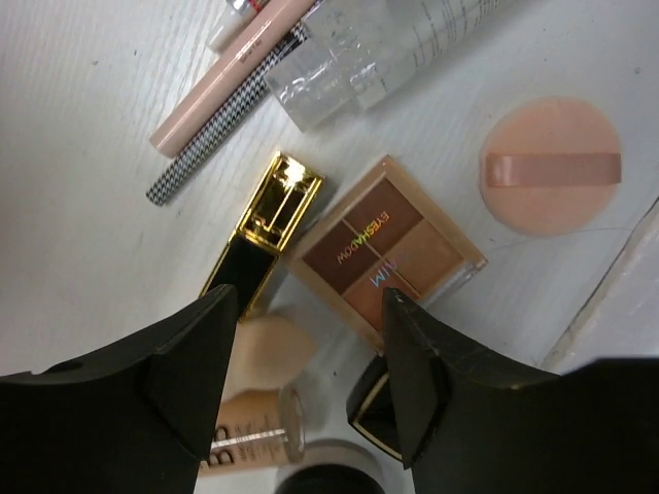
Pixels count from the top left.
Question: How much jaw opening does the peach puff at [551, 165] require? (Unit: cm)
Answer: 5.7 cm.

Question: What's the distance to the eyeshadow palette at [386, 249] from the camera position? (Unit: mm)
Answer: 184 mm.

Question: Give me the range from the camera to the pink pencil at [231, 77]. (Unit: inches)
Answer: 6.8 in.

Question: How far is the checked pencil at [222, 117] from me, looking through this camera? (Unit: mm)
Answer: 177 mm.

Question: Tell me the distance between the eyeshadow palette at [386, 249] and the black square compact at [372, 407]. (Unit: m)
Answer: 0.075 m.

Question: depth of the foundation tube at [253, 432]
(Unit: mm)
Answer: 178 mm.

